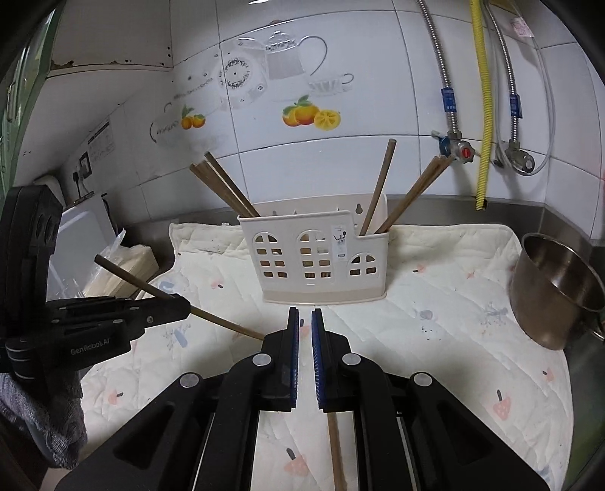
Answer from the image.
Query: closest to cam between the loose chopstick near (335, 450) and the quilted mat near (446, 340)?
A: the loose chopstick B: the quilted mat
Result: A
Query: Tell me: the spot at pixel (180, 280) or the spot at pixel (447, 292), which is nearer the camera?
A: the spot at pixel (447, 292) B: the spot at pixel (180, 280)
Result: A
Query: What's the straight distance from the loose chopstick near (335, 450) over to the quilted mat near (446, 340)?
A: 21.0 in B: 14.7 in C: 10.4 in D: 7.3 in
Result: D
Query: How far is the white utensil holder near (318, 261) from where the picture was taken?
A: 11.9 in B: 24.3 in C: 2.9 in D: 5.9 in
Result: A
Query: Range to the spot at pixel (419, 233)?
A: 38.0 in B: 23.6 in C: 14.7 in D: 61.2 in
Result: C
